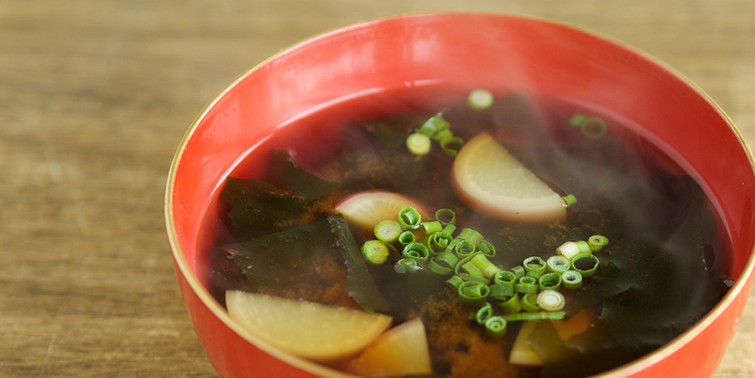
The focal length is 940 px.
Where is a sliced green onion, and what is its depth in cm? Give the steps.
Position in the image: (534, 316)
Edge pixels: (502, 317), (565, 314)
Size in pixels = sqrt((565 - 502)**2 + (317 - 314)**2) = 63 px
True size ~ 1.2 cm
Depth = focal length * true size / size in pixels = 940 * 1.2 / 63 = 17.9 cm
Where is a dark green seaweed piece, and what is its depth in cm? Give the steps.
Position in the image: (308, 261)
Edge pixels: (224, 248), (368, 273)
Size in pixels = sqrt((368 - 224)**2 + (273 - 248)**2) = 146 px
True size ~ 3.0 cm
Depth = focal length * true size / size in pixels = 940 * 3.0 / 146 = 19.3 cm
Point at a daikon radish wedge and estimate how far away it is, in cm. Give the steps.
Position in the image: (306, 324)
Edge pixels: (229, 311), (375, 338)
Size in pixels = sqrt((375 - 229)**2 + (338 - 311)**2) = 148 px
True size ~ 2.7 cm
Depth = focal length * true size / size in pixels = 940 * 2.7 / 148 = 17.1 cm
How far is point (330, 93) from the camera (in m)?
0.23
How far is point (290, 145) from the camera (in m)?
0.22
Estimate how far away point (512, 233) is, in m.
0.20
